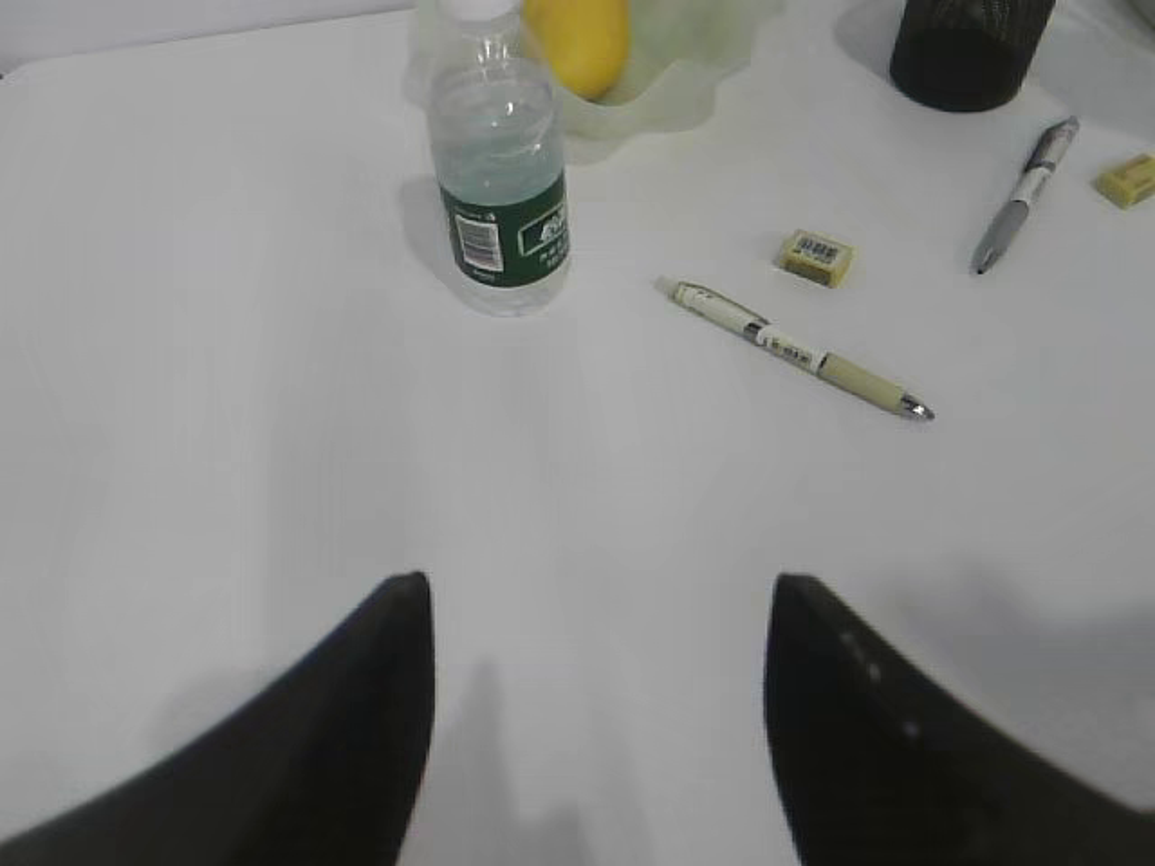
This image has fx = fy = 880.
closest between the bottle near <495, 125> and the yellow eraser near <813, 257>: the bottle
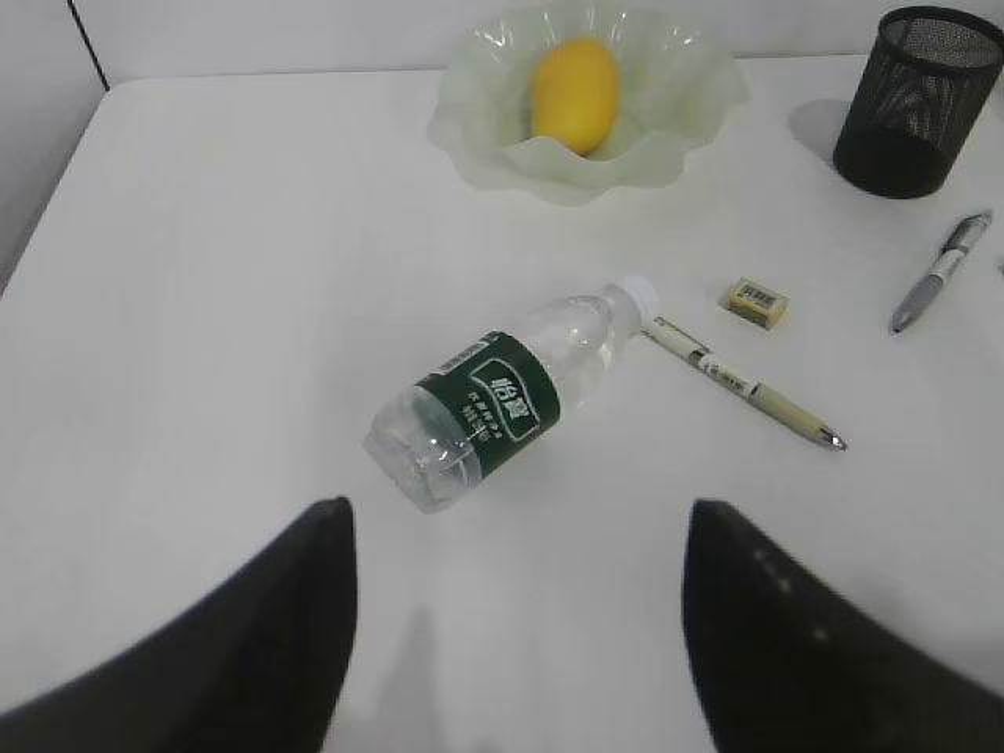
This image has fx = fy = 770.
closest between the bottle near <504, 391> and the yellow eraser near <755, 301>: the bottle
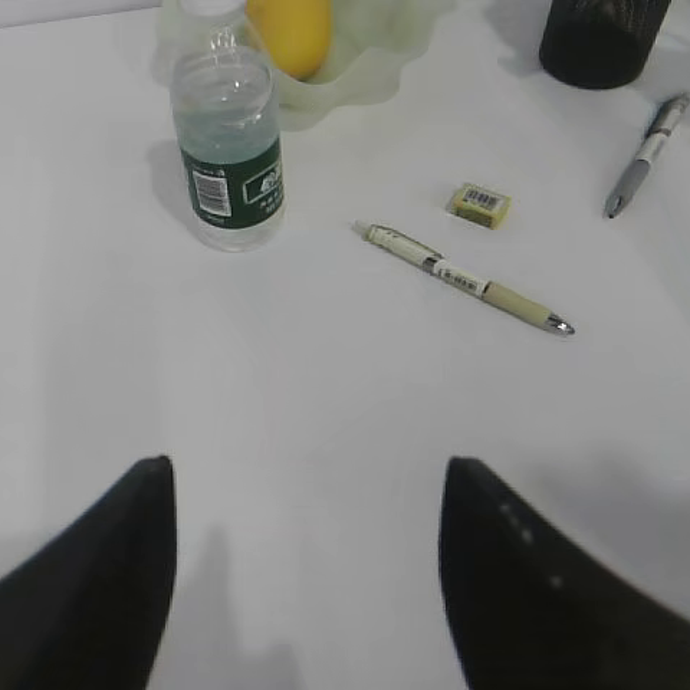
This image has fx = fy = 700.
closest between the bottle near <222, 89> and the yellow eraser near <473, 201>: the bottle
